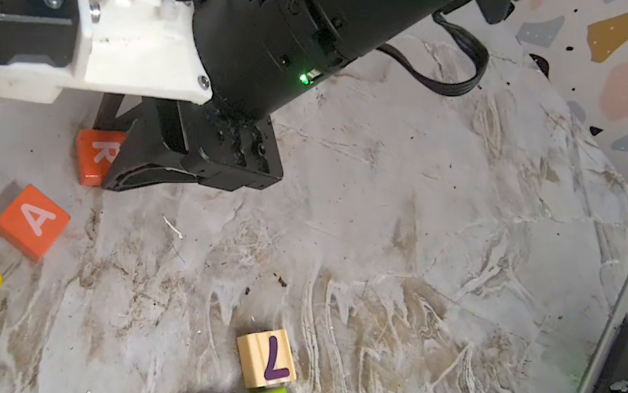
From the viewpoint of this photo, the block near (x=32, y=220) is 23 centimetres away.
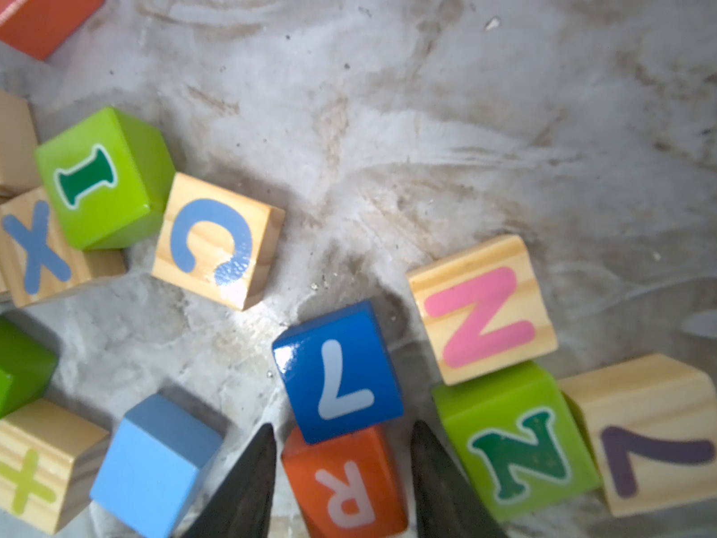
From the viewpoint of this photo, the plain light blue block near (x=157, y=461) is 9 centimetres away.
